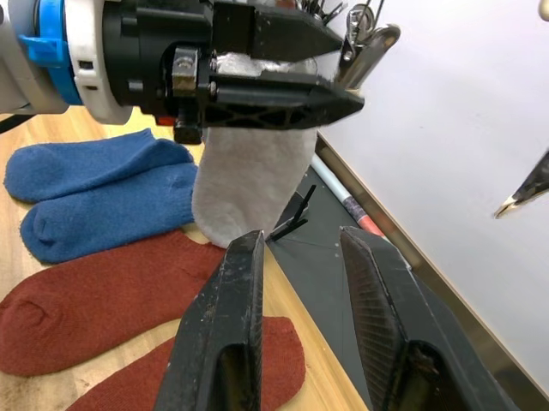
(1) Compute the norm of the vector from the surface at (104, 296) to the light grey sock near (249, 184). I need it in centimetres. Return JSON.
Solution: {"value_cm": 14.5}
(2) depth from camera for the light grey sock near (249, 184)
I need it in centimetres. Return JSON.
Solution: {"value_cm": 26.3}
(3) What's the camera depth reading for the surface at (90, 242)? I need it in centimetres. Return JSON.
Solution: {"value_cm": 28.9}
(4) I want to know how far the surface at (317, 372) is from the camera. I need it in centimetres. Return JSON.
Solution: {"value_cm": 27.1}
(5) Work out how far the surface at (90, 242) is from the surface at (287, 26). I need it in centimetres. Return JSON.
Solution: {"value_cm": 24.4}
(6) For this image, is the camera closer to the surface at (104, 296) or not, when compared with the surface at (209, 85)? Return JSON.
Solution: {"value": false}
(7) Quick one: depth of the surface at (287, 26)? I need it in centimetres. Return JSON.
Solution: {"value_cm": 15.5}
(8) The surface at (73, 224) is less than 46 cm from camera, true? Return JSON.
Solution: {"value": true}
